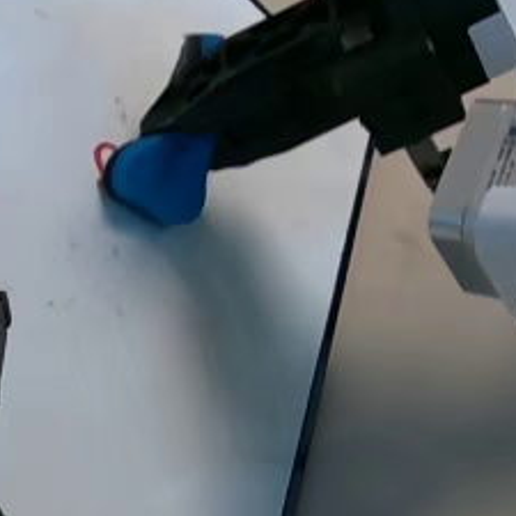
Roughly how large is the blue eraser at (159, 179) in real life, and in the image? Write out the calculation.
Actual size ≈ 3.1 cm
Endpoints: (159, 134), (159, 223)
Size in pixels = 223 − 134 = 89 px
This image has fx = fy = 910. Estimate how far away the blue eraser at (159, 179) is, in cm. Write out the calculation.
Depth = focal length × actual size / size in pixels = 910 × 3.1 / 89 = 31.7 cm
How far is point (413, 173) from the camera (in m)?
0.445
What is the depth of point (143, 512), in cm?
26.6
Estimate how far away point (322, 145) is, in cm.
41.4
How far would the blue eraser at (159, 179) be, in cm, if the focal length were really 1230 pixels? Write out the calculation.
Depth = focal length × actual size / size in pixels = 1230 × 3.1 / 89 = 42.8 cm
